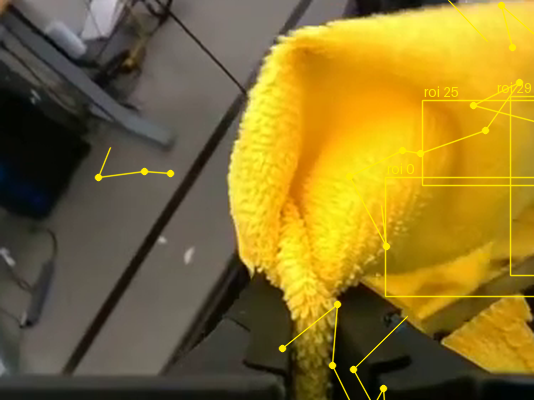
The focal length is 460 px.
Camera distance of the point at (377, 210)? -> approx. 0.09 meters
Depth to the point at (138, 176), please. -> approx. 2.29 meters
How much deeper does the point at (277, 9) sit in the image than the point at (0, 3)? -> approx. 0.73 meters
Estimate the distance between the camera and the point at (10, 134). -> approx. 2.28 meters
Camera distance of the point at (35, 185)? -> approx. 2.44 meters
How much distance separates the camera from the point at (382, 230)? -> approx. 0.09 meters
